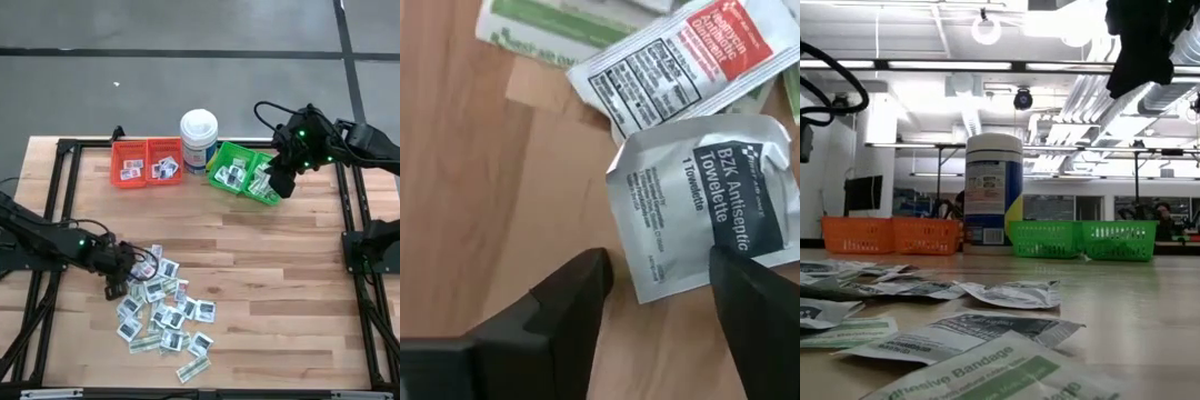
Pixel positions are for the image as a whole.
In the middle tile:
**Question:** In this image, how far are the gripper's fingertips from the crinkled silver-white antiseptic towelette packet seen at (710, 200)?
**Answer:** About 3.3 cm

